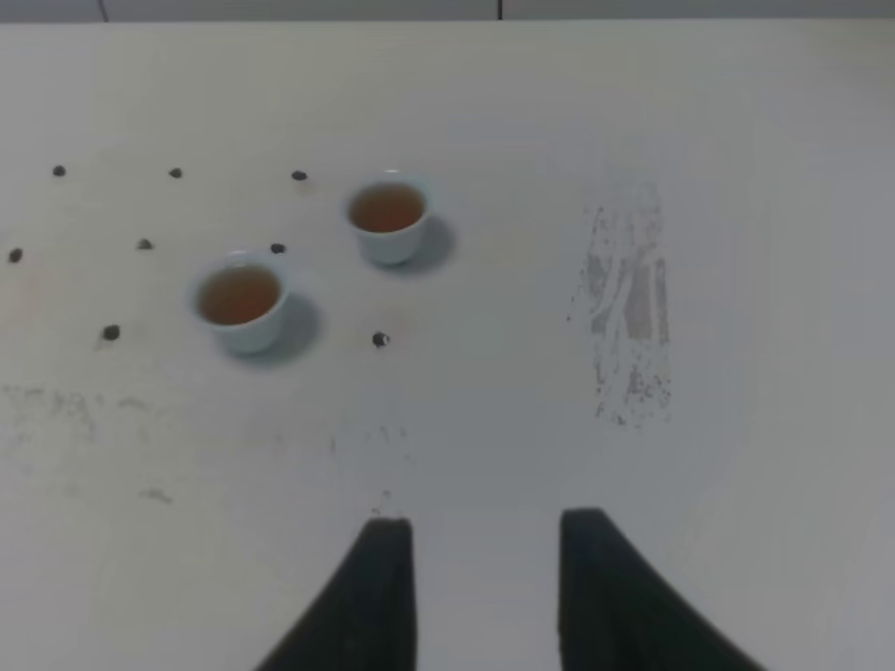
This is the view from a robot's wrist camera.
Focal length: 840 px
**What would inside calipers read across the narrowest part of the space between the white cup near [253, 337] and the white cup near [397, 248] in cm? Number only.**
4.8

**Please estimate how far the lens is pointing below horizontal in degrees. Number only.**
50

